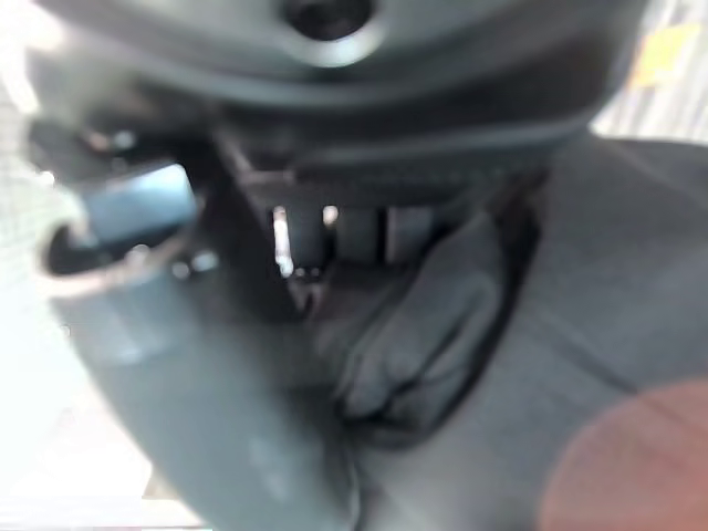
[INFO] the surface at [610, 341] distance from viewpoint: 3 inches.
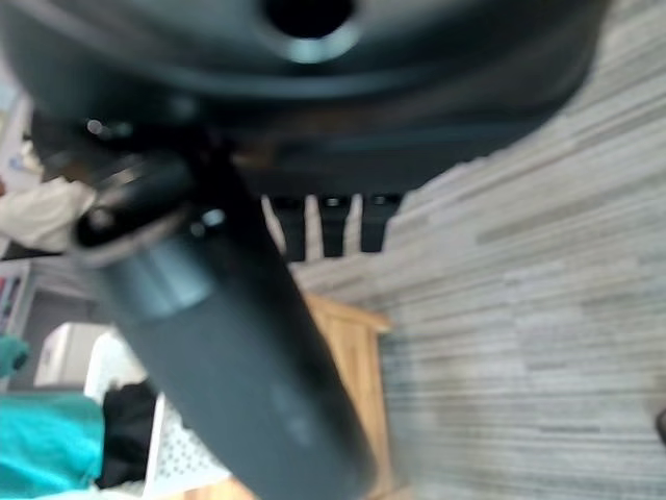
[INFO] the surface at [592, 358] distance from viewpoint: 22 inches.
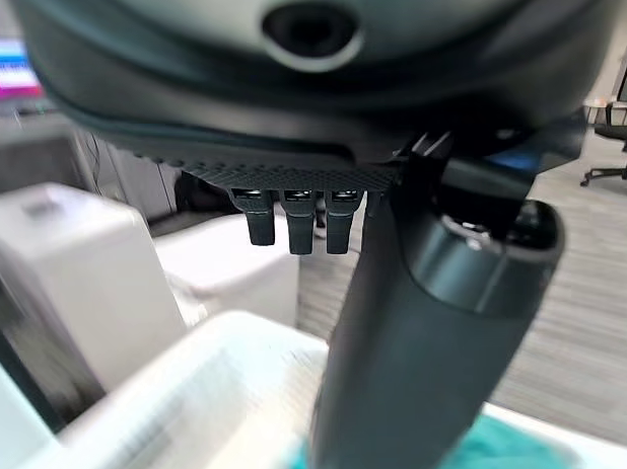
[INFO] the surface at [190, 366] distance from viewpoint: 11 inches.
